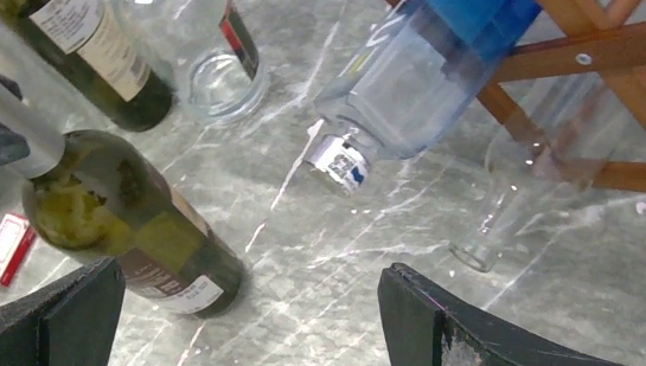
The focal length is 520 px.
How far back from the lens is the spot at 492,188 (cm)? Around 34.8 cm.
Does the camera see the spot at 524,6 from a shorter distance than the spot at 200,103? yes
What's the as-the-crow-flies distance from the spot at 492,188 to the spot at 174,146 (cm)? It comes to 31.2 cm.
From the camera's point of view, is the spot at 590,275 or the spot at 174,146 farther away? Probably the spot at 174,146.
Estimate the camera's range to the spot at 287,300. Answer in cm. The spot at 287,300 sits about 42.1 cm away.
